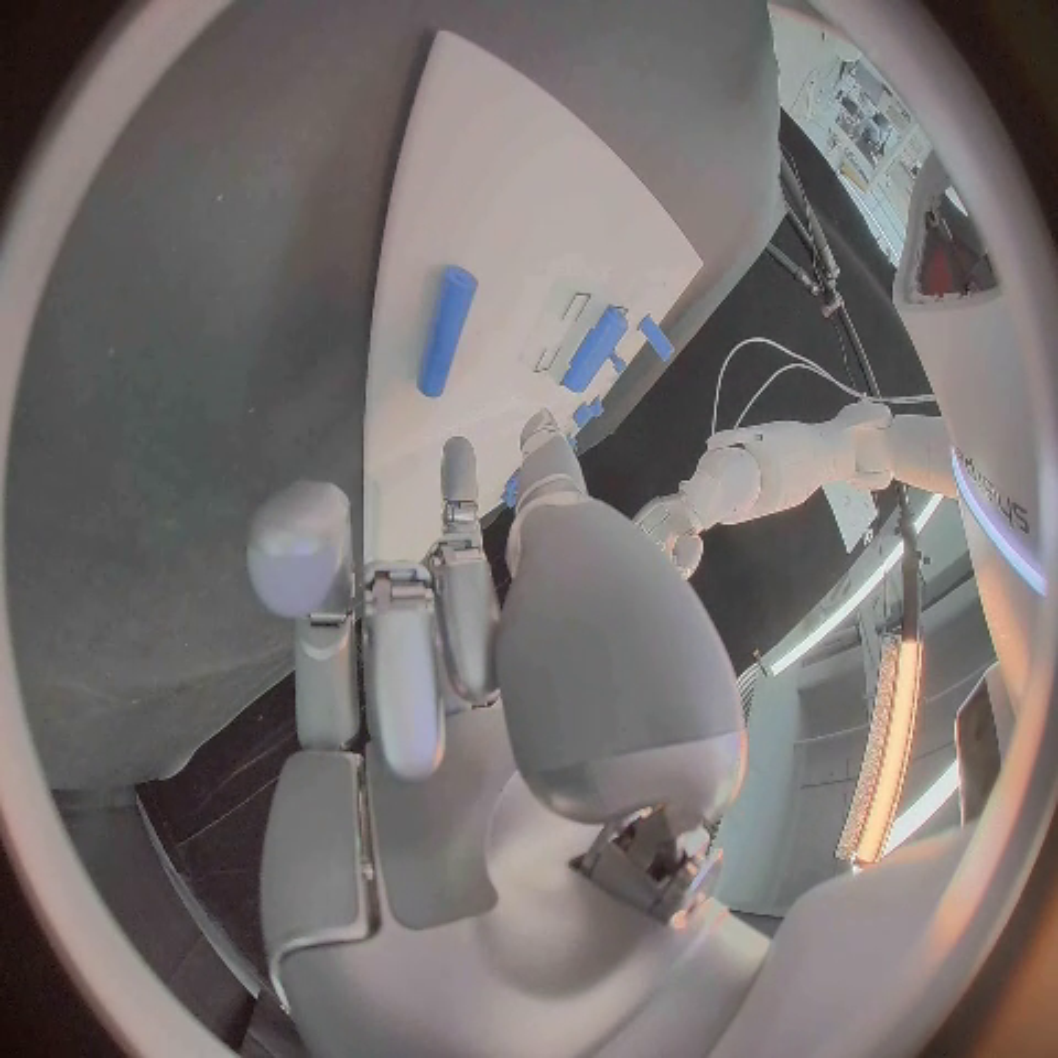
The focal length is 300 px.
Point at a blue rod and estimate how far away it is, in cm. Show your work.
Location: (450, 331)
Edge pixels: (430, 394), (461, 268)
Size in the image = √((461 − 430)² + (394 − 268)²) = 130 px
Physical size ≈ 4.8 cm
Distance = focal length × physical size / size in the image = 300 × 4.8 / 130 = 11.1 cm
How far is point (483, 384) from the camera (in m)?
0.186
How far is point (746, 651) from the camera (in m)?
0.945
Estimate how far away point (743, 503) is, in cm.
34.6
